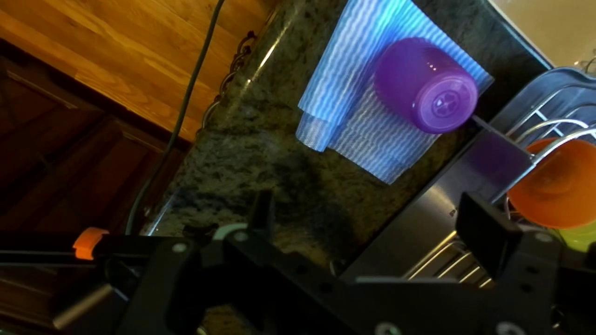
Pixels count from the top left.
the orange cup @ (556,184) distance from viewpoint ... 32.4 centimetres
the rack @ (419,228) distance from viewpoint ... 34.4 centimetres
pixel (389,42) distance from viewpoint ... 32.8 centimetres
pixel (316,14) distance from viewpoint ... 32.3 centimetres
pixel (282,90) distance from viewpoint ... 35.7 centimetres
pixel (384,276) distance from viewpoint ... 35.0 centimetres
